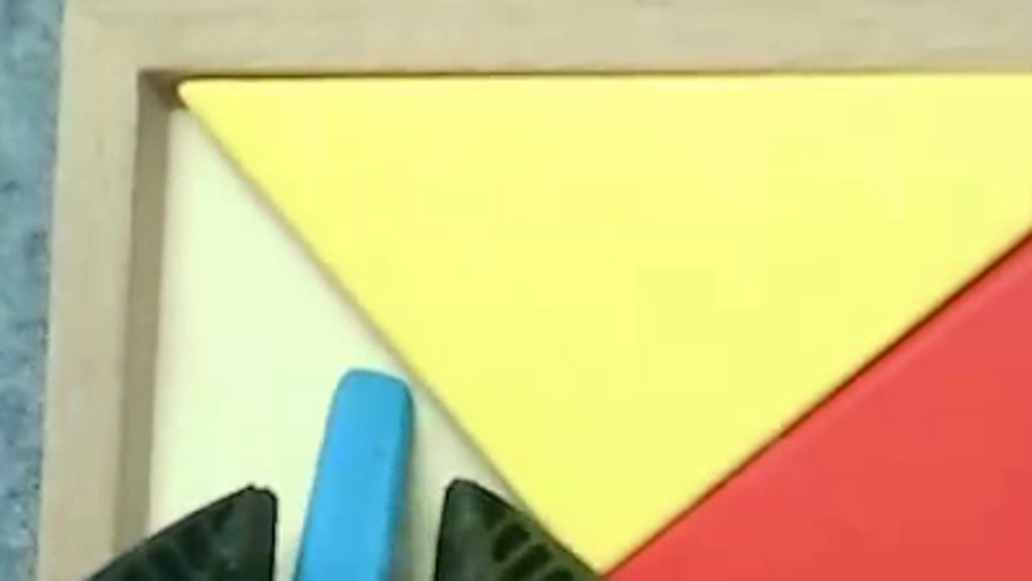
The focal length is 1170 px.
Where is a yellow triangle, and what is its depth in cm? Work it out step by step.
Pixel: (626, 271)
Edges: (667, 79), (670, 517)
Size in the image = √((670 - 667)² + (517 - 79)²) = 438 px
Physical size ≈ 4.2 cm
Distance from the camera = focal length · physical size / size in the image = 1170 · 4.2 / 438 = 11.2 cm
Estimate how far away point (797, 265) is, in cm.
10.8
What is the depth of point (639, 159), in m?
0.113
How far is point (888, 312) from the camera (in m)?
0.106
